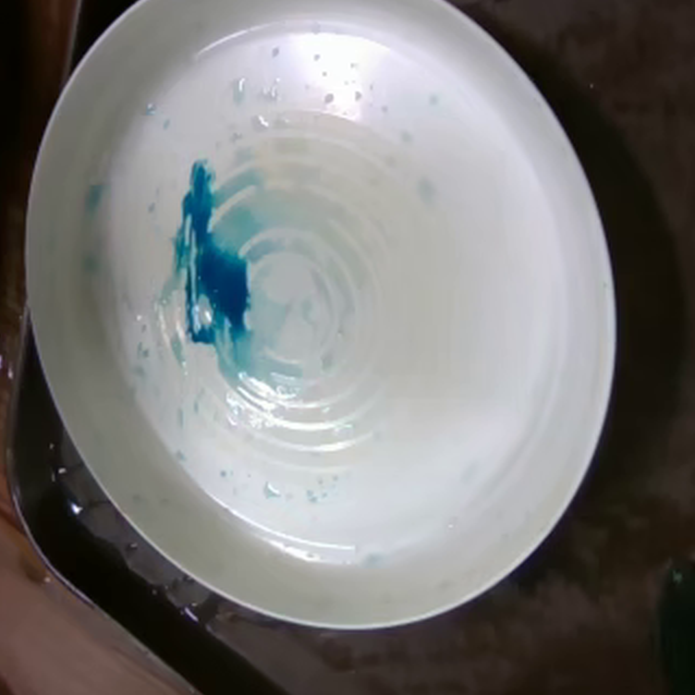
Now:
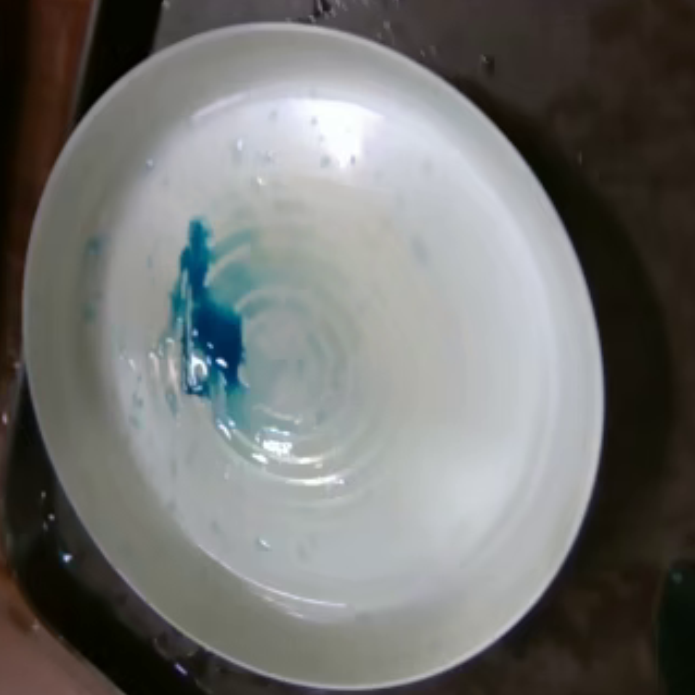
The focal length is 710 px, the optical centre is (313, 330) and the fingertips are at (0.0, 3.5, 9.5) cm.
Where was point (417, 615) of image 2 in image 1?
[425, 557]
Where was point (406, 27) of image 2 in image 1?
out of view
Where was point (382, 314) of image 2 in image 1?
[388, 256]
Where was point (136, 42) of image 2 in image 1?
out of view
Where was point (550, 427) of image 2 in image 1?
[559, 370]
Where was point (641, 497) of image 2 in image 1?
[651, 433]
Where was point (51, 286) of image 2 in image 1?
[52, 236]
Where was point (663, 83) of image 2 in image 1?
[678, 3]
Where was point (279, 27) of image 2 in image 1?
out of view
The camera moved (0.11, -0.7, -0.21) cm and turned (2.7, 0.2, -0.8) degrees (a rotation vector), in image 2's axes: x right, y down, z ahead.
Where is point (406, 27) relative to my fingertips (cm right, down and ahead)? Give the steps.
In image 1: out of view, so can't triangulate
Depth ~ 18.2 cm
Right of the camera = (x - centre x) * depth / focal length = (406 - 313) * 18.2 / 710 = 2.4 cm
Down from the camera = (y - centre y) * depth / focal length = (27 - 330) * 18.2 / 710 = -7.8 cm
From the fingertips = (right, down, depth) - fingertips = (2.4, -7.8, 18.2) - (0.0, 3.5, 9.5) = (2.4, -11.3, 8.7) cm
Would the fingertips close on that exact spot? no
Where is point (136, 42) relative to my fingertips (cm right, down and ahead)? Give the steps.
In image 1: out of view, so can't triangulate
Depth ~ 22.3 cm
Right of the camera = (x - centre x) * depth / focal length = (136 - 313) * 22.3 / 710 = -5.6 cm
Down from the camera = (y - centre y) * depth / focal length = (42 - 330) * 22.3 / 710 = -9.0 cm
From the fingertips = (right, down, depth) - fingertips = (-5.6, -9.0, 22.3) - (0.0, 3.5, 9.5) = (-5.6, -12.5, 12.8) cm
Would the fingertips close on that exact spot? no
